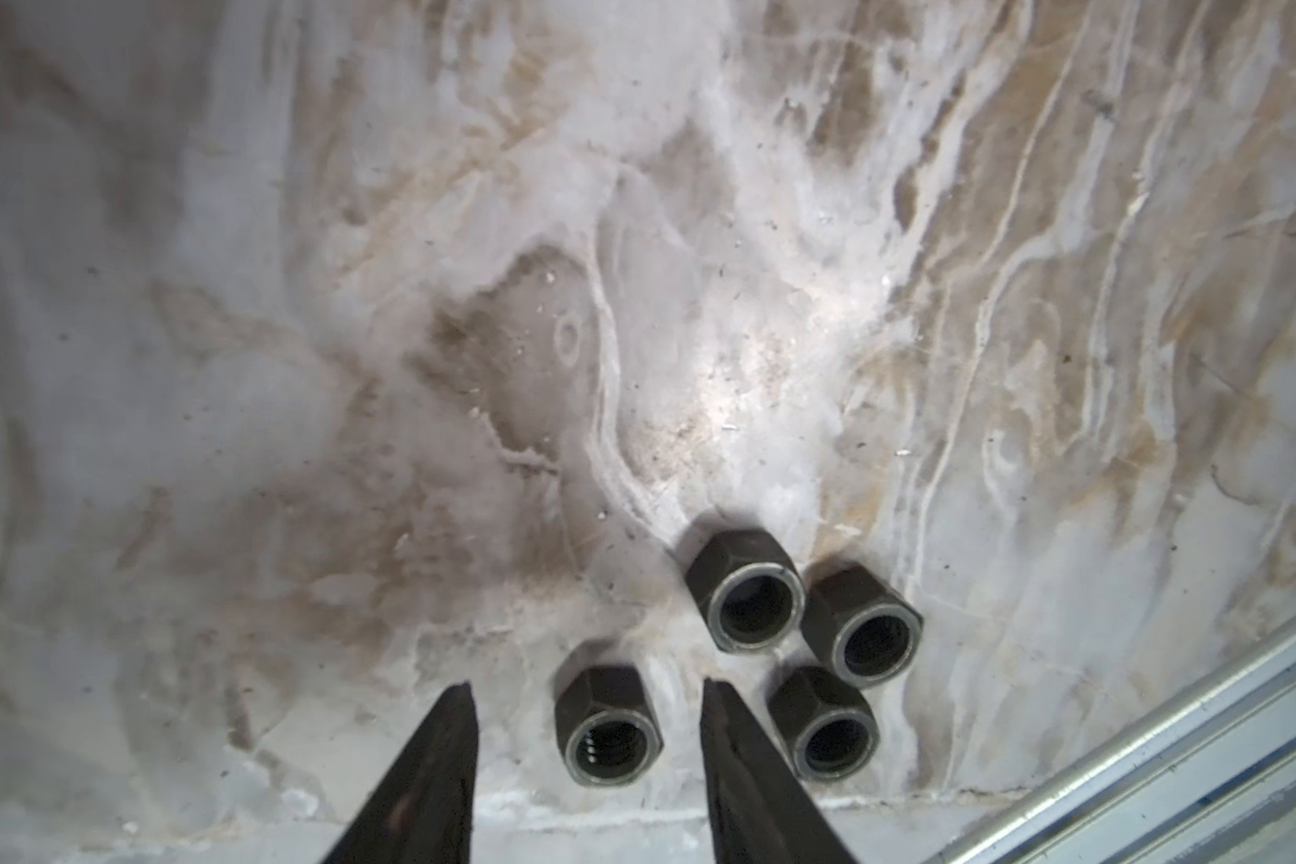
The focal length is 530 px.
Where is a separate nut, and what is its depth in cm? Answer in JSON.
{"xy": [820, 711], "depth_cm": 11.7}
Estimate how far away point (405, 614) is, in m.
0.110
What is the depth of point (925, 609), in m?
0.126
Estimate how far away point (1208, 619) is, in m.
0.139
